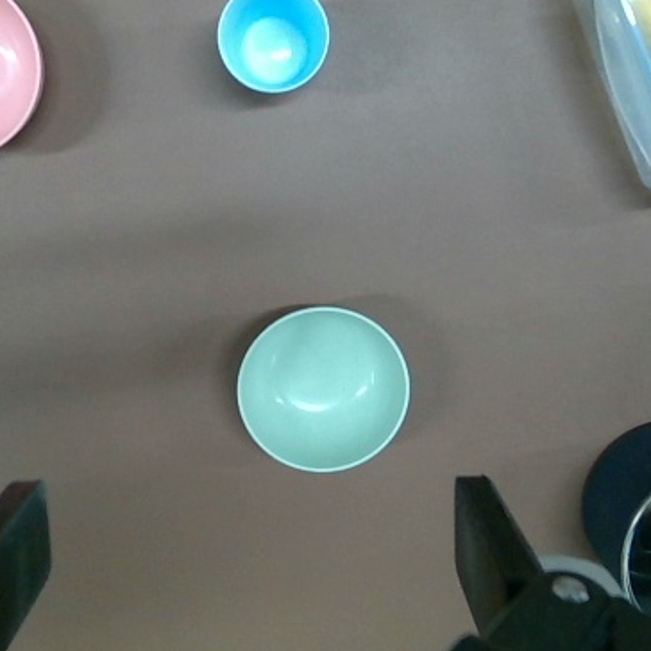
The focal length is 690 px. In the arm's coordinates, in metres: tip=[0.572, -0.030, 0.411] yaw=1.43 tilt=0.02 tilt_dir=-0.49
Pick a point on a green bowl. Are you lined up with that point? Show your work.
Green bowl: pixel (324, 383)
Spot straight below the gripper: (284, 242)
Gap right in the image ~ 0.032 m
Gap up in the image ~ -0.121 m
Image right, in the arm's axes = (cos(yaw), sin(yaw)) = (cos(1.43), sin(1.43)) = (0.140, 0.990)
Image up, in the arm's axes = (-sin(yaw), cos(yaw)) = (-0.990, 0.140)
Move = gap right * image right + gap up * image up = 0.032 * (0.140, 0.990) + (-0.121) * (-0.990, 0.140) = (0.124, 0.015) m
Target = tip + move = (0.572, -0.030) + (0.124, 0.015) = (0.696, -0.015) m
Length of the move = sqrt(0.124**2 + 0.015**2) = 0.125 m
Lined up (within 0.02 m)? 0.125 >= 0.02, so no
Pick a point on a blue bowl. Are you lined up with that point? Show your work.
Blue bowl: pixel (272, 34)
Spot straight below the gripper: (284, 242)
Gap right in the image ~ -0.006 m
Gap up in the image ~ 0.166 m
Image right, in the arm's axes = (cos(yaw), sin(yaw)) = (cos(1.43), sin(1.43)) = (0.140, 0.990)
Image up, in the arm's axes = (-sin(yaw), cos(yaw)) = (-0.990, 0.140)
Move = gap right * image right + gap up * image up = -0.006 * (0.140, 0.990) + 0.166 * (-0.990, 0.140) = (-0.165, 0.017) m
Target = tip + move = (0.572, -0.030) + (-0.165, 0.017) = (0.407, -0.013) m
Length of the move = sqrt((-0.165)**2 + 0.017**2) = 0.166 m
Lined up (within 0.02 m)? 0.166 >= 0.02, so no
